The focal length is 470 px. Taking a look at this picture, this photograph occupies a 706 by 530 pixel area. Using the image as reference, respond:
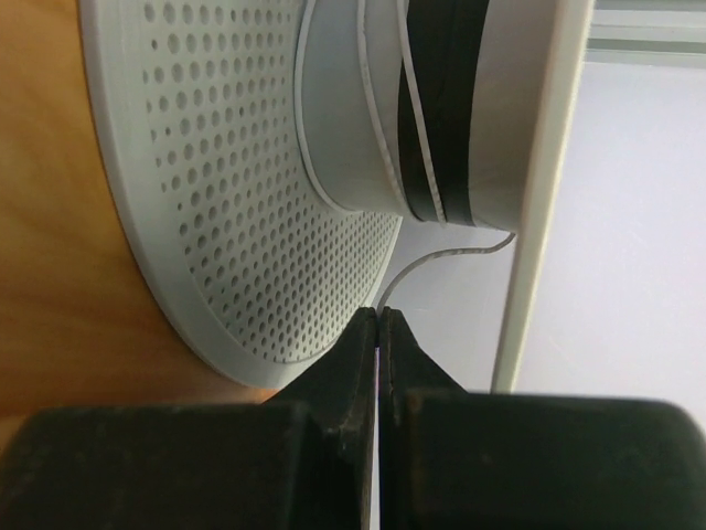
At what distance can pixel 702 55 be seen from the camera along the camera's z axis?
0.782 feet

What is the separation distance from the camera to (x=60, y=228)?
0.242 ft

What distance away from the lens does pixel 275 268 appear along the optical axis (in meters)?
0.128

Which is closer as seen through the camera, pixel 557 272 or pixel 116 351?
pixel 116 351

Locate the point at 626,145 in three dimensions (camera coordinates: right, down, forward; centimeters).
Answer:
(14.5, -6.4, 24.3)

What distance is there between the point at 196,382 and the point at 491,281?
6.94 inches

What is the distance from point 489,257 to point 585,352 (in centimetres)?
6.7

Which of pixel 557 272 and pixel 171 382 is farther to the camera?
pixel 557 272

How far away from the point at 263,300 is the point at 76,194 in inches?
2.21

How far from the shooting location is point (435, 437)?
0.032 meters

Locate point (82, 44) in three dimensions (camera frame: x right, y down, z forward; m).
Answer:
(-0.041, -0.033, 0.072)

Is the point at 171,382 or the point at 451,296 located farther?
the point at 451,296

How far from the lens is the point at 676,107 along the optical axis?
24.0 centimetres

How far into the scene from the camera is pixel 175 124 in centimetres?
8.7

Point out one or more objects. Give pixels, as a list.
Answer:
- thin white cable (446, 252)

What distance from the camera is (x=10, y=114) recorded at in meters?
0.065

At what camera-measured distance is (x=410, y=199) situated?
12.5cm

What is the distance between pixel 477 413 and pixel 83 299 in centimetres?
7.1
